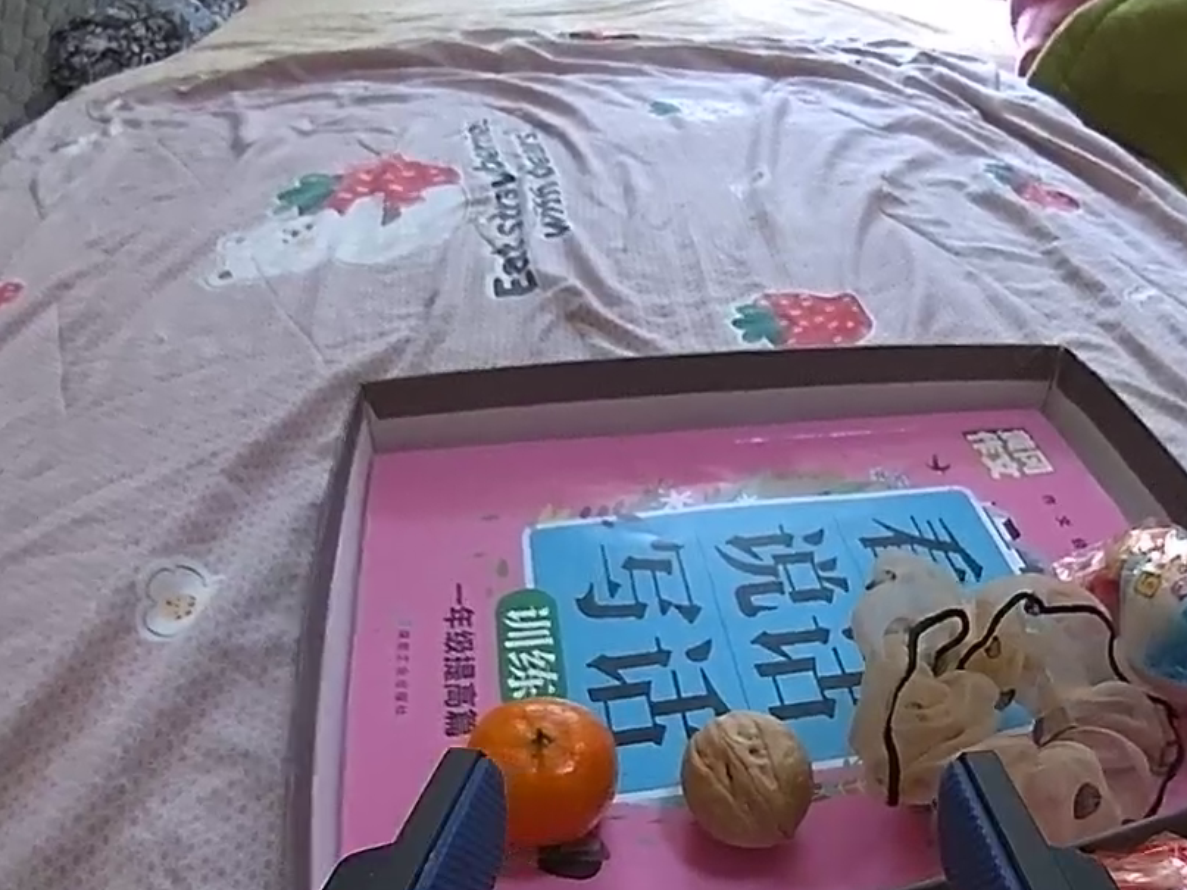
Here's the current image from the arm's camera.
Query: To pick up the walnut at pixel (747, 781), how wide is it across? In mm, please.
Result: 32mm
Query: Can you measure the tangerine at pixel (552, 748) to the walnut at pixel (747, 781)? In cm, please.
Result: 4.7cm
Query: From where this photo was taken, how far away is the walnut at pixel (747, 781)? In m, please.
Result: 0.211m
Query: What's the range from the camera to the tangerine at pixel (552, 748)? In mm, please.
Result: 210mm
